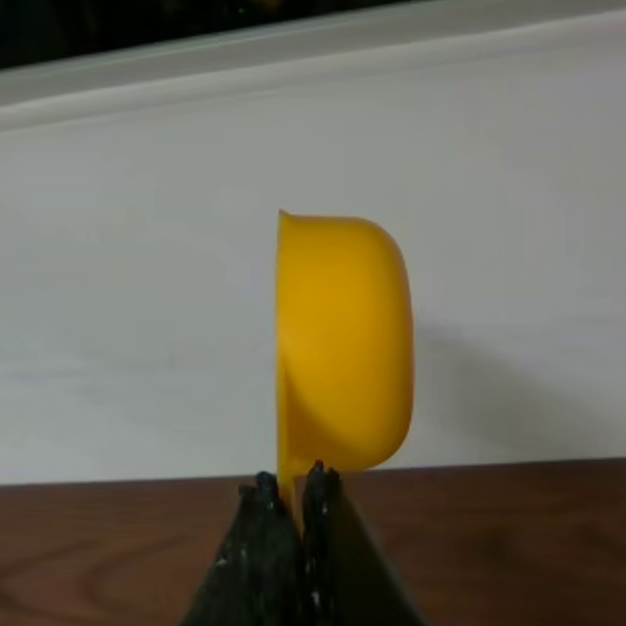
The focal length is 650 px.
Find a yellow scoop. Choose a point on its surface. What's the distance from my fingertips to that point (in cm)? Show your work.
Where the fingertips would meet: pixel (275, 546), depth ≈ 9.5 cm
Yellow scoop: pixel (344, 301), depth ≈ 10.3 cm
Ahead = object depth - fingertip depth = 10.3 - 9.5 = 0.8 cm
Right of the fingertips ≈ 1.1 cm
Down from the fingertips ≈ -3.6 cm
Straight-line distance = sqrt(ahead^2 + right^2 + down^2) = sqrt(0.8^2 + 1.1^2 + (-3.6)^2) = 3.8 cm
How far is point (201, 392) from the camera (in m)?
0.552
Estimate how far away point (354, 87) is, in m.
0.398
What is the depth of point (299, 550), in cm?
7.9
